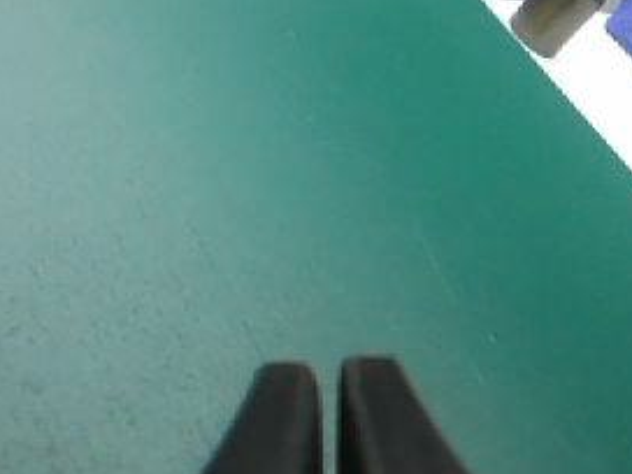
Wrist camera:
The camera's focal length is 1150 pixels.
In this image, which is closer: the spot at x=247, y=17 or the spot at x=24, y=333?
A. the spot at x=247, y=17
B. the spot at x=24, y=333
B
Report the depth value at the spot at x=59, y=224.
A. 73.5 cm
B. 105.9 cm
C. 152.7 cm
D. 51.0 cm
D
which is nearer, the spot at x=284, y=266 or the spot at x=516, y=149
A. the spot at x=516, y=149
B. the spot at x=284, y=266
B
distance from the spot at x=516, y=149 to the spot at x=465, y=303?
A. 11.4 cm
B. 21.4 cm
B
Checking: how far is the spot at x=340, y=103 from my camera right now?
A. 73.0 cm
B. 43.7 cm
A
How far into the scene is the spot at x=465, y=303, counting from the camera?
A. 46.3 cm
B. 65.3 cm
B
